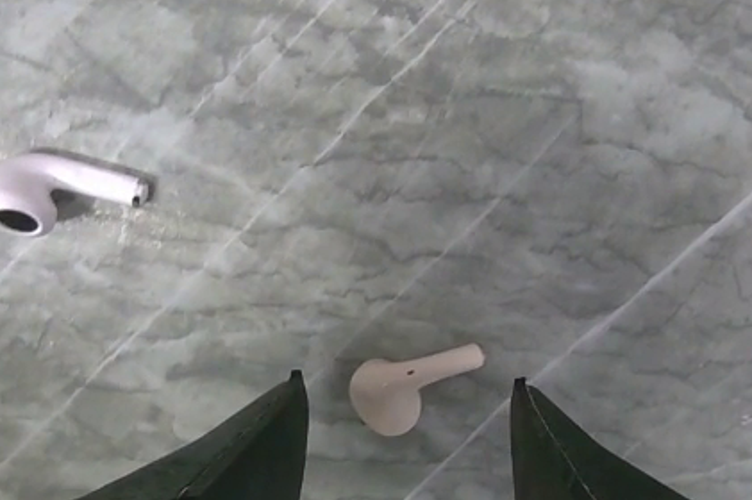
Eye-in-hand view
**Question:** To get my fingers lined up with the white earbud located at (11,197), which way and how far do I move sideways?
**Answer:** Left by 0.073 m.

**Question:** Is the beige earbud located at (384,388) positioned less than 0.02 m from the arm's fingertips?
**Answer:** Yes.

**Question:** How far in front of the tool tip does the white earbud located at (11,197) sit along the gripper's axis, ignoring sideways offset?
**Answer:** ~0.018 m.

